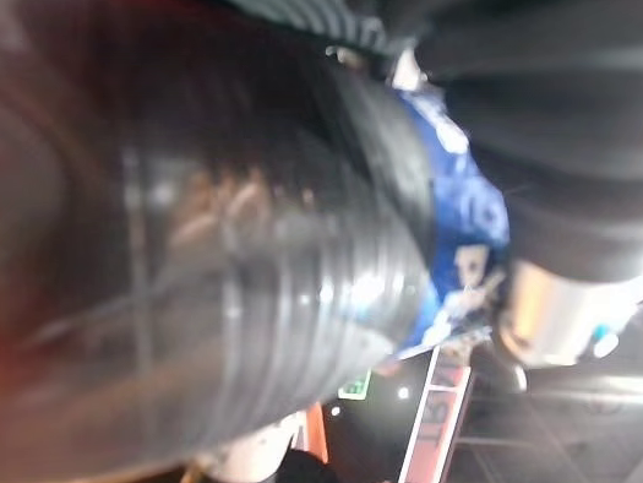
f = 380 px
(1) Next, the distance between the surface at x=539, y=255 and the surface at x=451, y=285. I need it in mm.
Solution: 22 mm
(2) From where the camera sits, does the surface at x=451, y=285 lie nearer than the surface at x=564, y=195? True or false?
Solution: false
(3) What's the depth of the surface at x=56, y=421 in this frame in mm?
Solution: 52 mm
(4) Not the pixel distance, the real one: how far is the surface at x=80, y=367 from the surface at x=426, y=141 in mm?
Solution: 76 mm
